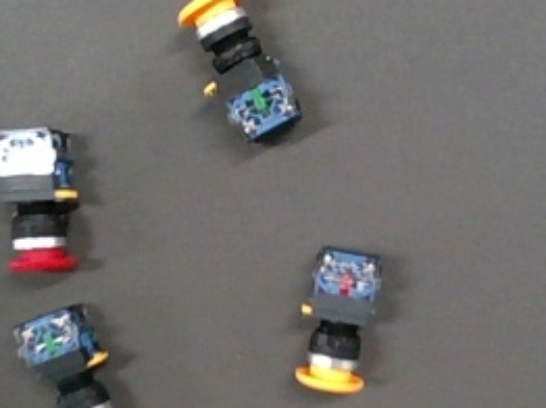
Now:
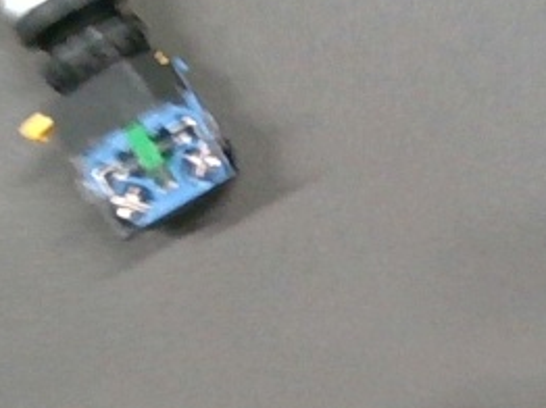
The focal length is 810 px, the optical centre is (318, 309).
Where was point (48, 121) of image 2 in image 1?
[214, 85]
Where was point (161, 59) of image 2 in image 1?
[267, 58]
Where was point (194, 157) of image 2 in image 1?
[281, 104]
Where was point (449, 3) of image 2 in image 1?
[410, 33]
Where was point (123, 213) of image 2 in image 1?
[246, 130]
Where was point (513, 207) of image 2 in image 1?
[440, 138]
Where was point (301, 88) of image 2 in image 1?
[334, 74]
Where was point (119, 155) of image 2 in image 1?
[246, 102]
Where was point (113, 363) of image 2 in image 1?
[233, 210]
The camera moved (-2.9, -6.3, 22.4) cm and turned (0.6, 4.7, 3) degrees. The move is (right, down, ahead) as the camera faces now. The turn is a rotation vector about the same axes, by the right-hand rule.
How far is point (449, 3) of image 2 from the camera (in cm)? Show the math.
Same point in image 1: (410, 33)
Lens distortion: small
Corrected for the turn = (410, 33) rotated by (-0.6, -4.7, -3) degrees = (329, 41)
Shift in x = 329 − 449 = -120 px
Pixels from centre = 329 − 318 = 11 px
Depth = (focal length × move right − pixels from centre × move ahead) ÷ shift = (810 × (-2.9) − 11 × 22.4) ÷ (-120) = (-2349 − 246.4) ÷ (-120) = -2595.4 ÷ (-120) = 21.6 cm
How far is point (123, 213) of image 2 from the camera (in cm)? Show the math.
Same point in image 1: (246, 130)
Lens distortion: small
Corrected for the turn = (246, 130) rotated by (-0.6, -4.7, -3) degrees = (169, 143)
Shift in y = 143 − 213 = -70 px
Pixels from centre = 143 − 309 = -166 px
Depth = (focal length × move down − pixels from centre × move ahead) ÷ shift = (810 × (-6.3) − (-166) × 22.4) ÷ (-70) = (-5103 − (-3718.4)) ÷ (-70) = -1384.6 ÷ (-70) = 19.8 cm
